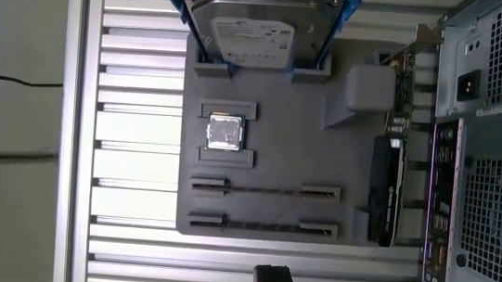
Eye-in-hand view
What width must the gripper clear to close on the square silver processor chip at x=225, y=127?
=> 3.5 cm
